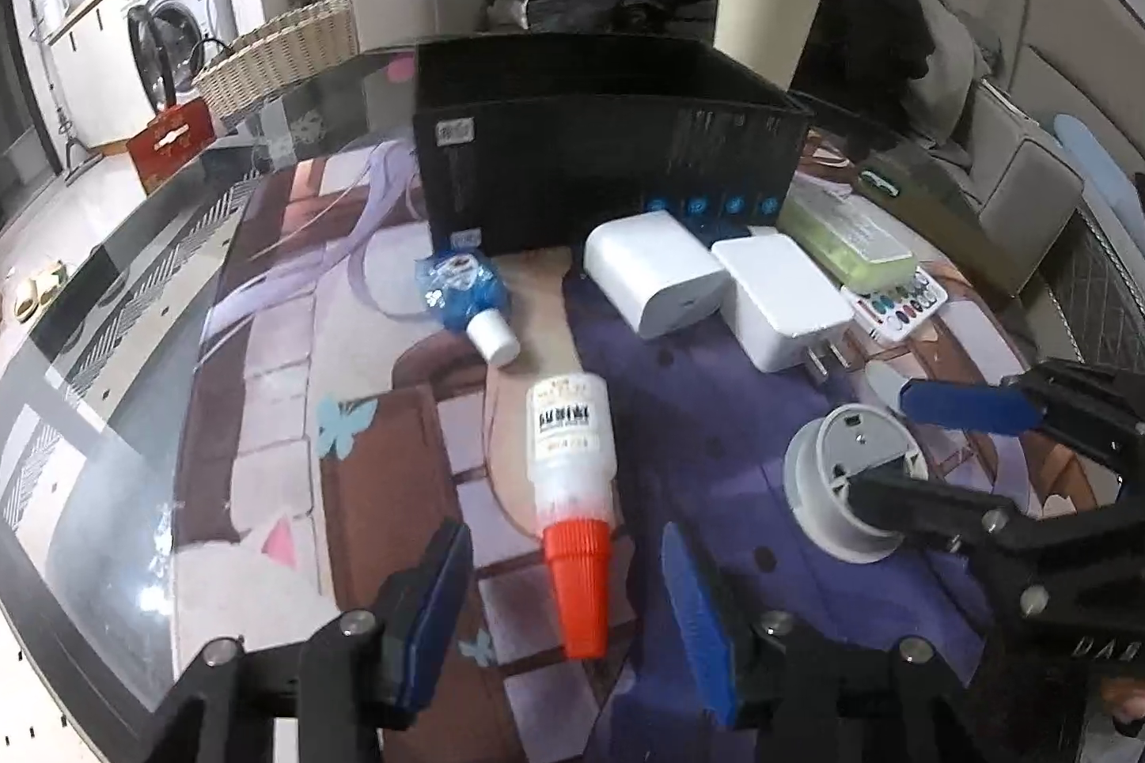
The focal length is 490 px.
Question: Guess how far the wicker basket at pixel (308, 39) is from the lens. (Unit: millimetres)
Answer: 709 mm from the camera.

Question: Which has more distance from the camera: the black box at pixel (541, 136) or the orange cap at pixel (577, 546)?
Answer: The black box is further away.

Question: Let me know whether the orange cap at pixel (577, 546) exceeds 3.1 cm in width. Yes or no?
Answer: no

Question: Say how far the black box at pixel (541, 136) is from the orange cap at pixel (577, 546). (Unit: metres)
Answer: Around 0.142 m.

